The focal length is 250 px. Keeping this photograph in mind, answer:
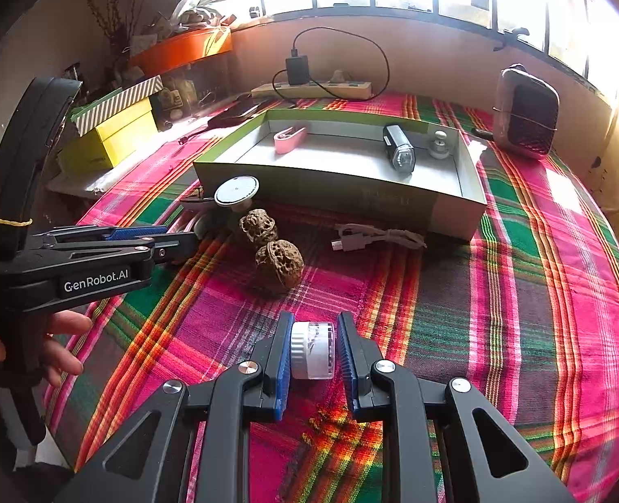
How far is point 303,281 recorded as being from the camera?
15.2 centimetres

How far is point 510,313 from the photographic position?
0.118 m

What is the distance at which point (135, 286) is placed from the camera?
0.308 ft

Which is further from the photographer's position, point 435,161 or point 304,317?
point 435,161

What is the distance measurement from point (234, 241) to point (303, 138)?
169mm

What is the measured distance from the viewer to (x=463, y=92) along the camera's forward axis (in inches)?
15.83

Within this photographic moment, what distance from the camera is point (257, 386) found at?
0.072m

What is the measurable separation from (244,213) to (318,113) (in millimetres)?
179

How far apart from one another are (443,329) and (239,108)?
1.527 ft

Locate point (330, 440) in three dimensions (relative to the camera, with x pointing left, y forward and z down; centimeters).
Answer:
(-0.9, 9.0, 8.6)

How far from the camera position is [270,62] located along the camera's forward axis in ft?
1.679

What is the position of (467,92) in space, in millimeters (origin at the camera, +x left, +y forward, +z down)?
(-357, 397, -364)

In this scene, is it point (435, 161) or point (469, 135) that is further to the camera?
point (469, 135)

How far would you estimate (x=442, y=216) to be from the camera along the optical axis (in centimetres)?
15.6

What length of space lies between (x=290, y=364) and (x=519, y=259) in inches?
7.12

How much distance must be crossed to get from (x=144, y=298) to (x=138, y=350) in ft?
0.138

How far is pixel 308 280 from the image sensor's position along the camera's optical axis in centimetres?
15.2

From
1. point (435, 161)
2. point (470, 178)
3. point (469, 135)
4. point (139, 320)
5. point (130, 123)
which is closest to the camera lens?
point (139, 320)

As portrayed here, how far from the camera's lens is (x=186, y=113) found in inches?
19.48

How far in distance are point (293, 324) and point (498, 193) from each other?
23.8 cm

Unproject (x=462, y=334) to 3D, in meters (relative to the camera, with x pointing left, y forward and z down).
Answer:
(-0.086, 0.117, 0.047)

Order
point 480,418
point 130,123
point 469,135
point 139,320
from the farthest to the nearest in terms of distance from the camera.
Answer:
1. point 130,123
2. point 469,135
3. point 139,320
4. point 480,418

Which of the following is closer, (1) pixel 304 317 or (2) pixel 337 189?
(1) pixel 304 317
